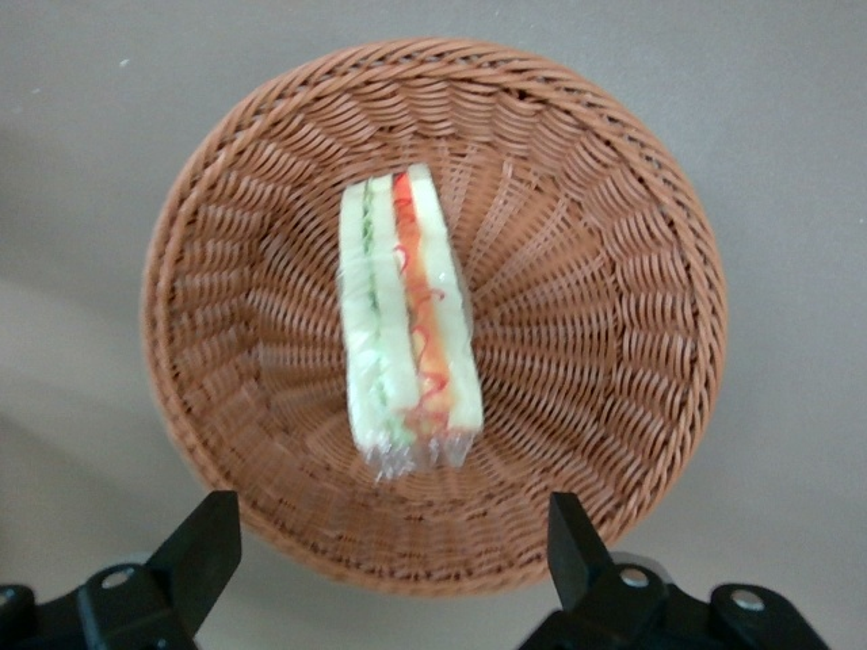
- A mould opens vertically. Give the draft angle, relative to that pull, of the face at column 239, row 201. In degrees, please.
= 25
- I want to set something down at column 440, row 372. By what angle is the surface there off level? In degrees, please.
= 49
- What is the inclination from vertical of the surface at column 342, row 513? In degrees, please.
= 31
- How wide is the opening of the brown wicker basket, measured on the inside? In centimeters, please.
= 27
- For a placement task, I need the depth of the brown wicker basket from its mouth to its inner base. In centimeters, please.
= 5
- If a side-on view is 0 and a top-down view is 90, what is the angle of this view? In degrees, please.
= 74
